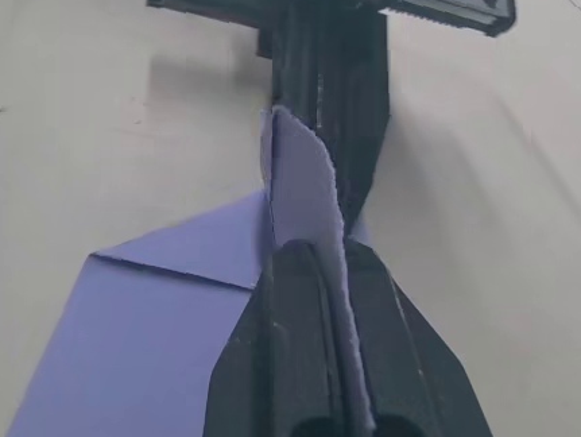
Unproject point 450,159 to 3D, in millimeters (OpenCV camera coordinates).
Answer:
(60, -22, 198)

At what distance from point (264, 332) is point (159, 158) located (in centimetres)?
9.6

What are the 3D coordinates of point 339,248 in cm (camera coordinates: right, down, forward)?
(0.7, 0.5, 8.1)

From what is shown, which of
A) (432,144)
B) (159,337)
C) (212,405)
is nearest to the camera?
(212,405)

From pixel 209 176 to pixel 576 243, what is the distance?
0.132 m

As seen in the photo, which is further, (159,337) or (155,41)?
(155,41)

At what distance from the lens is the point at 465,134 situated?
0.213m

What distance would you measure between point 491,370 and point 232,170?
90mm

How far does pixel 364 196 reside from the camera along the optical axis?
144 mm

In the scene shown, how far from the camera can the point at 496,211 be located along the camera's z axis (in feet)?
0.616

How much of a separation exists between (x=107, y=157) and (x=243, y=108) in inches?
2.03

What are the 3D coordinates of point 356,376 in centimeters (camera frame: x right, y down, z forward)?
(0.8, 1.8, 6.3)

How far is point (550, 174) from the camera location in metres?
0.213

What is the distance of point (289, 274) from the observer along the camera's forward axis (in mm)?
77

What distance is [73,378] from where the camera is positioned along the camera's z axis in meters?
0.106

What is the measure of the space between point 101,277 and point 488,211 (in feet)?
0.429

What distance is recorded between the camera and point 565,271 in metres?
0.178

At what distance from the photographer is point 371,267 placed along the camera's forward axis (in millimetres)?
78

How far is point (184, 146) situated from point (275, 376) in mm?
109

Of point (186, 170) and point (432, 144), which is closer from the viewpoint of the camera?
point (186, 170)

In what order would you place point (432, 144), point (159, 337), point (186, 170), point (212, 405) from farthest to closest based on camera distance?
point (432, 144)
point (186, 170)
point (159, 337)
point (212, 405)

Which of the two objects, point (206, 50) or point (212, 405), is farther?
point (206, 50)

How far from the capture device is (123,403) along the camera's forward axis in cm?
10.6
